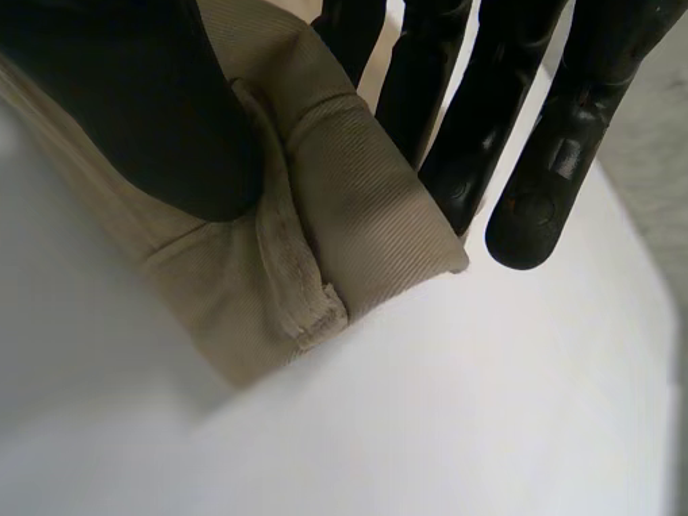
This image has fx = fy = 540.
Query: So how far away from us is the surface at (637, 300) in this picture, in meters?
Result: 0.536 meters
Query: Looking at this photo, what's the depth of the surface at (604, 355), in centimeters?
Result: 43.9 centimeters
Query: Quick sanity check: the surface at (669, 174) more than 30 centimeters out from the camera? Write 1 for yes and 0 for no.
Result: 1
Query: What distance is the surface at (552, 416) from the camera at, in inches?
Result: 13.6 inches
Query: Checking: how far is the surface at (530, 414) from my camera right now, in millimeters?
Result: 327 millimeters
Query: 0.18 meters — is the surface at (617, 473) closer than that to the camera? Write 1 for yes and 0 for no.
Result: 0
